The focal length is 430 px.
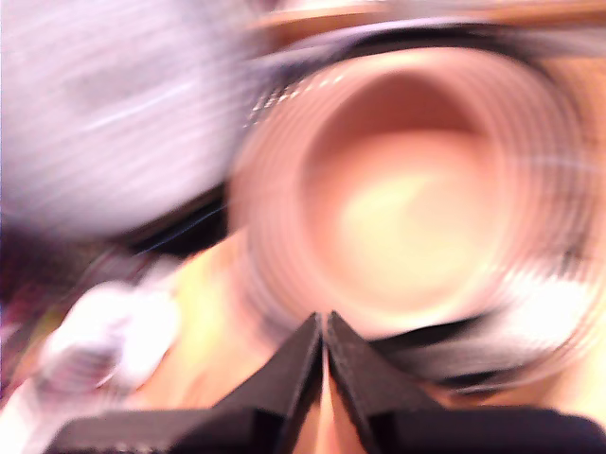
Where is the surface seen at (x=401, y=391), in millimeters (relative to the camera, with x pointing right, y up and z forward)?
(19, -33, 84)

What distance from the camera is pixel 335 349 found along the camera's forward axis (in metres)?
0.11

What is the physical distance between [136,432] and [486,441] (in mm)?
44

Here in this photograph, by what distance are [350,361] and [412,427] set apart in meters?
0.04

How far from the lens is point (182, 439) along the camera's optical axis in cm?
5.4

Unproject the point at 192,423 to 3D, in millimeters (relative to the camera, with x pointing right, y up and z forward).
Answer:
(-15, -26, 57)

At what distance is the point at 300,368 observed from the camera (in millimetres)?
95

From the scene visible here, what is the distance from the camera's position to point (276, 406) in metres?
0.08

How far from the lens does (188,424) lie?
0.06m

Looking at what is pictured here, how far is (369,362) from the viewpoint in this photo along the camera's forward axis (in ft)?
0.32

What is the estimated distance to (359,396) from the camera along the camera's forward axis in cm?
8.4

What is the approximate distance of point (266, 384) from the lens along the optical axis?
0.09m

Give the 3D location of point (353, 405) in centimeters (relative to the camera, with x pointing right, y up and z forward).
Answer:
(0.9, -3.6, 8.5)

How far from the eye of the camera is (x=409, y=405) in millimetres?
80
